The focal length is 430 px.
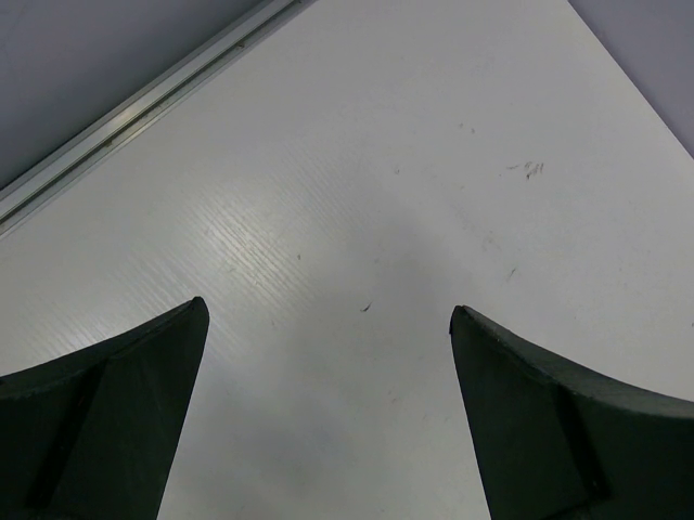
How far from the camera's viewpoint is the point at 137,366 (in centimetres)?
10.0

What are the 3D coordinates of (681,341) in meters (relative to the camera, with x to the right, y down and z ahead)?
(0.348, 0.082, 0.434)

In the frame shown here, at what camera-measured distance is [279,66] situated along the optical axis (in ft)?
1.160

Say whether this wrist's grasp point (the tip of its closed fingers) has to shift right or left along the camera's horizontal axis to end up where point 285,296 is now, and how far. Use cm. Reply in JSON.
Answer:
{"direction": "left", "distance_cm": 4.1}

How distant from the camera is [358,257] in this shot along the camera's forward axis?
35.4cm

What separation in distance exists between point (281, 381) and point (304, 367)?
0.020 metres

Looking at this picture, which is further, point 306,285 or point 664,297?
point 664,297

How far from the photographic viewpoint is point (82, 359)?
0.092 meters

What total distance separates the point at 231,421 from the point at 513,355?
0.271 m

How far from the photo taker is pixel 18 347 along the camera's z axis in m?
0.288

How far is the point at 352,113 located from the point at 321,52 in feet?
0.193

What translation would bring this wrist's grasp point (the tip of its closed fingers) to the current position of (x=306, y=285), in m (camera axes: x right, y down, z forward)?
(-0.025, 0.001, 0.192)

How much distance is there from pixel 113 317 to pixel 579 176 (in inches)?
17.17

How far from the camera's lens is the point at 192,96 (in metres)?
0.334

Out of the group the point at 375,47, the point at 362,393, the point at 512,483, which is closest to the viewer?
the point at 512,483

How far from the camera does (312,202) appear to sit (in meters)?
0.350

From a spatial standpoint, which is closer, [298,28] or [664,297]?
[298,28]

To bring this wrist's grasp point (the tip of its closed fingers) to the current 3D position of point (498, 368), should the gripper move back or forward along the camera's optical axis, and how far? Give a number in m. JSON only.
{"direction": "back", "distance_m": 0.044}

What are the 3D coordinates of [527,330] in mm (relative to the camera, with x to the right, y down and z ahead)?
(167, 63, 388)

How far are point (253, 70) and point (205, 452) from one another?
301 mm

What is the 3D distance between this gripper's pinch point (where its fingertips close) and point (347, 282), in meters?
0.201

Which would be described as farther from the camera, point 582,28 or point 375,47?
point 582,28

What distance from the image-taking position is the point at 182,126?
0.330m

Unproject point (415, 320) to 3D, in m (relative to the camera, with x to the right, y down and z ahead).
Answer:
(0.060, 0.049, 0.362)

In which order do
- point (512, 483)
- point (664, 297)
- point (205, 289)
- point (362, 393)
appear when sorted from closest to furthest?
1. point (512, 483)
2. point (205, 289)
3. point (362, 393)
4. point (664, 297)

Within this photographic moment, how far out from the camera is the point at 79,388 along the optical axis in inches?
3.11

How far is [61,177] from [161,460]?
290mm
